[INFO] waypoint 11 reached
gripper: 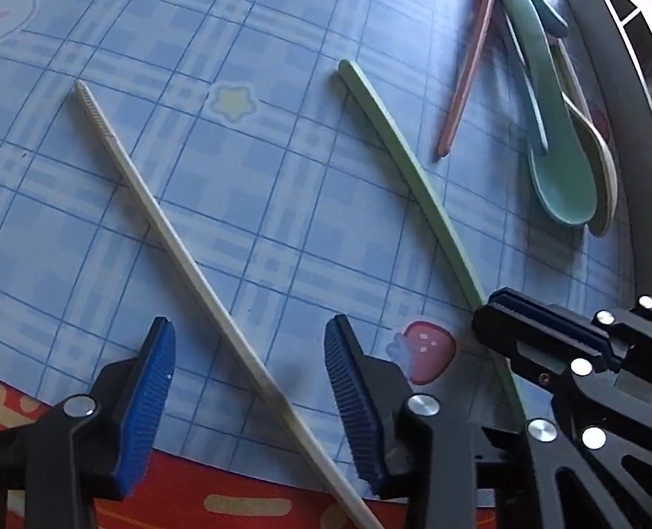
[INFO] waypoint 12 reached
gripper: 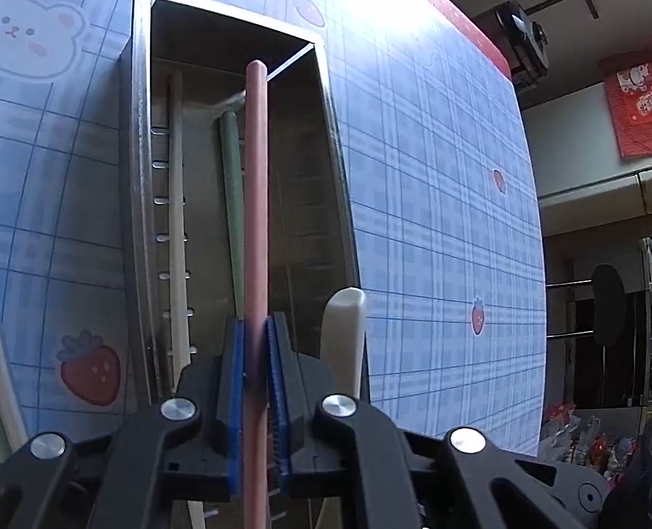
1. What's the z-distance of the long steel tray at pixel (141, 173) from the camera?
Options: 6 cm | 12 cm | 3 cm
12 cm
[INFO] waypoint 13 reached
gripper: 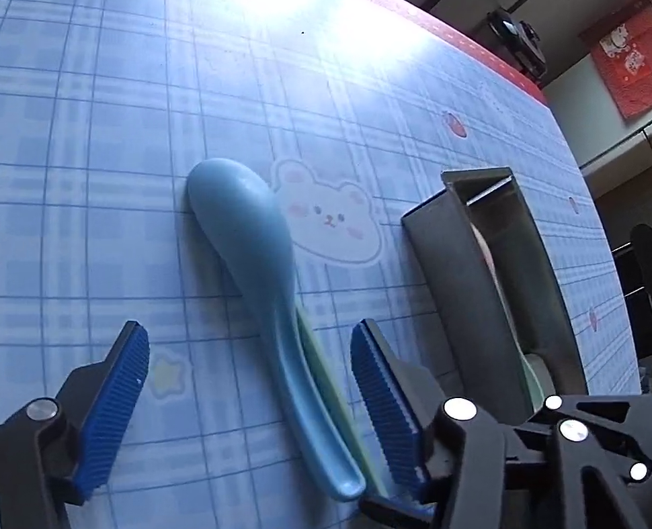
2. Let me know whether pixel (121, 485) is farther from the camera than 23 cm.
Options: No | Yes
No
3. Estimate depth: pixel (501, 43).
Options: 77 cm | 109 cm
109 cm
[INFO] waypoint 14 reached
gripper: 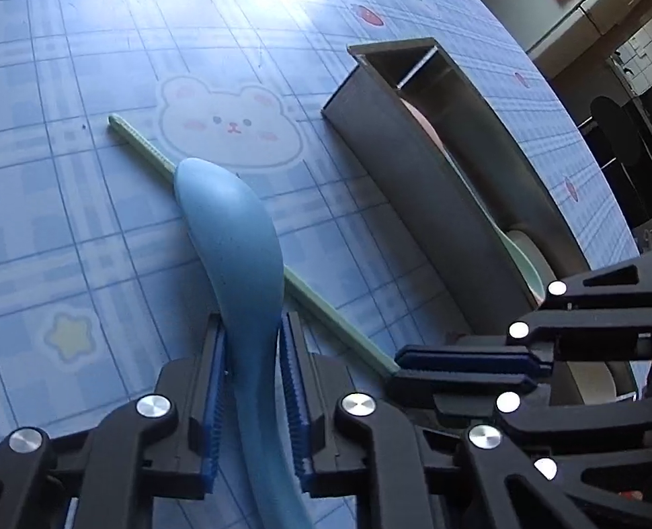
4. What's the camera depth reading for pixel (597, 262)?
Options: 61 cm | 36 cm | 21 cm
36 cm
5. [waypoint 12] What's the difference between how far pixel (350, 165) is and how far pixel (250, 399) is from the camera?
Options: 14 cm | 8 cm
14 cm
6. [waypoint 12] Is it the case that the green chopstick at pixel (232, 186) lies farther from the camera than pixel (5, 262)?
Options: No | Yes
Yes
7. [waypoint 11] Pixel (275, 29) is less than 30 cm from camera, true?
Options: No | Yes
Yes
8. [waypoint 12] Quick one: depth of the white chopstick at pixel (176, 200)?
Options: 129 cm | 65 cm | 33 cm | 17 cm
17 cm
